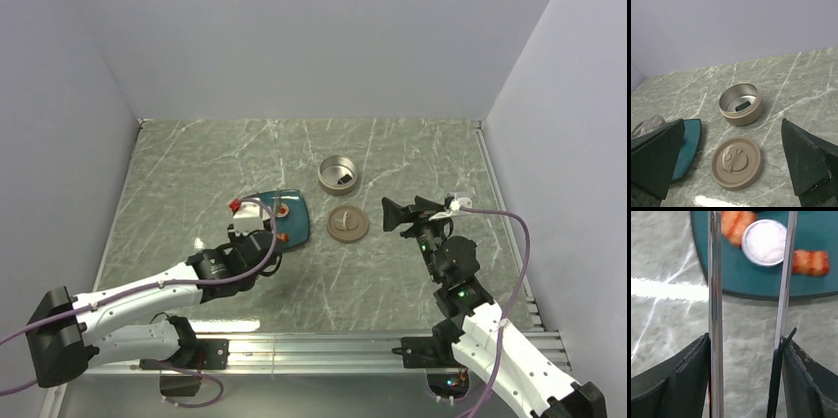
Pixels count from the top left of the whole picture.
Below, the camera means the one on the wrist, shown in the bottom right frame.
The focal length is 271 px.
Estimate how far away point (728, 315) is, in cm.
25.7
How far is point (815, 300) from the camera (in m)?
0.265
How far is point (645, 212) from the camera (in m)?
0.260
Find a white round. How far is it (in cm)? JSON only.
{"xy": [765, 242], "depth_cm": 23.1}
